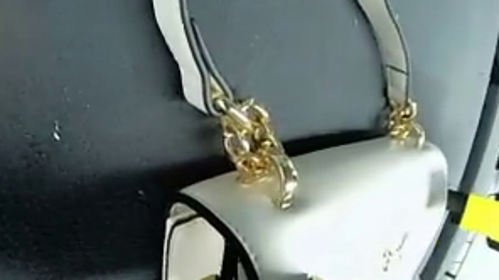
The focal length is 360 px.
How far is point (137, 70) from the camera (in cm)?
10.1
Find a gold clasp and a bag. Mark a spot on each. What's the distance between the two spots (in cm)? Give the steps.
Gold clasp: pixel (252, 145), depth ≈ 12.7 cm
Bag: pixel (349, 216), depth ≈ 14.2 cm
Offset across the image ≈ 4.9 cm
Depth offset = 14.2 - 12.7 = 1.5 cm
Total distance = √(offset across the image² + depth offset²) = √(4.9² + 1.5²) = 5.1 cm
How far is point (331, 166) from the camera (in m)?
0.157
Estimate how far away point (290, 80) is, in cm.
15.4
